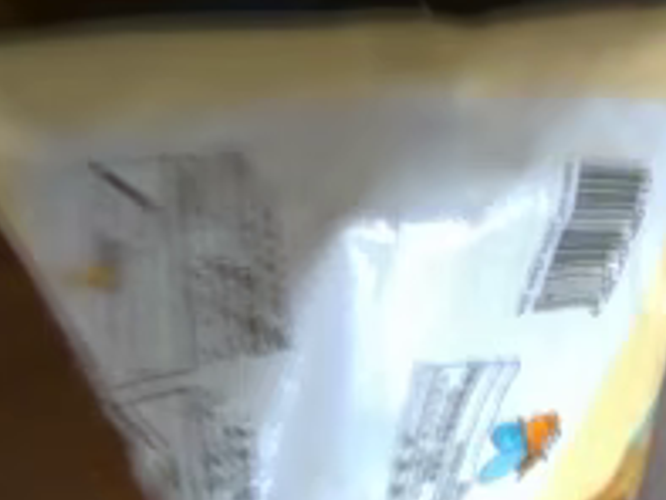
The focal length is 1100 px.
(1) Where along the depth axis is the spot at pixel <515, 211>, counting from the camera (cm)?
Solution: 15.7 cm
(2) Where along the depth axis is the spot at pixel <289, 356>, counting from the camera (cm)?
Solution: 16.0 cm
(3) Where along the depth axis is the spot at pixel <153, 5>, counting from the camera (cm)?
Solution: 19.2 cm
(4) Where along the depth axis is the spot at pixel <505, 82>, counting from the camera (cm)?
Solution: 15.4 cm
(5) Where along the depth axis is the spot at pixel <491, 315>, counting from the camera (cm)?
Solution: 16.4 cm
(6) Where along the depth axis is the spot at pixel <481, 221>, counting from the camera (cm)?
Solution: 15.6 cm
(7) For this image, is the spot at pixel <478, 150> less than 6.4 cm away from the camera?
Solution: no
